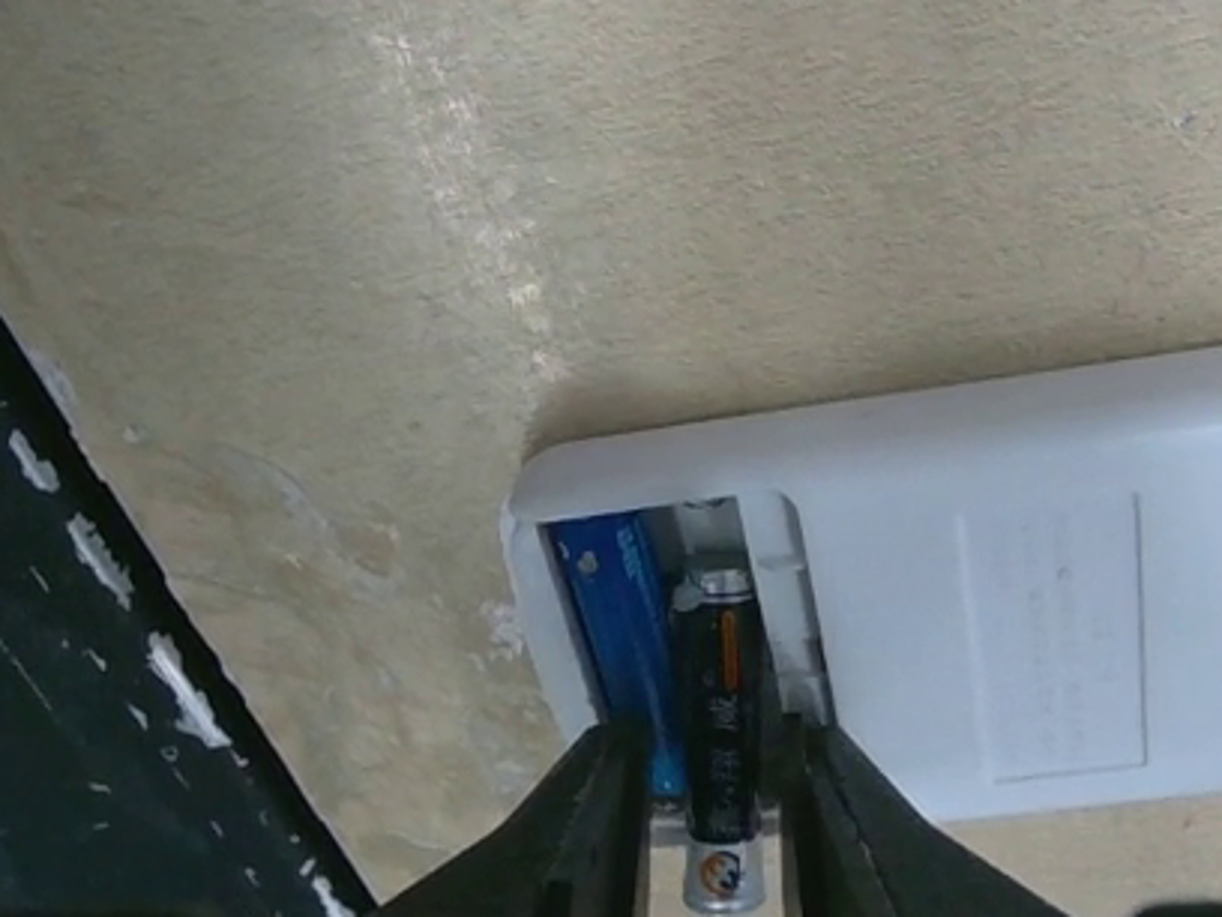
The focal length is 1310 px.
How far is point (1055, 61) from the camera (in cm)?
12.7
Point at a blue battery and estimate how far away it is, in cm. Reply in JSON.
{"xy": [600, 543], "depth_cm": 14.2}
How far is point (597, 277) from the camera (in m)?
0.140
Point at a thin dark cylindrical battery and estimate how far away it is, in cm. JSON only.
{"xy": [714, 624], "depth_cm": 14.6}
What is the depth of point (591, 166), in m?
0.134
